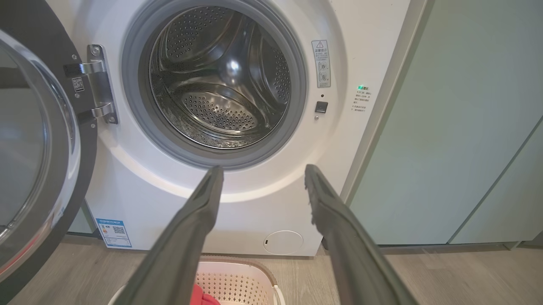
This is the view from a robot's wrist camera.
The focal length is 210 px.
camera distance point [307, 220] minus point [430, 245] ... -13.1 centimeters
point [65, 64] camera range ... 28.2 centimeters
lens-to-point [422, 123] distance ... 42.5 centimeters
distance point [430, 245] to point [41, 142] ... 97.9 centimeters
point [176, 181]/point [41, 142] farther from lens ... Point [176, 181]
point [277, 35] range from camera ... 33.4 centimeters
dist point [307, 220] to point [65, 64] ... 55.6 centimeters
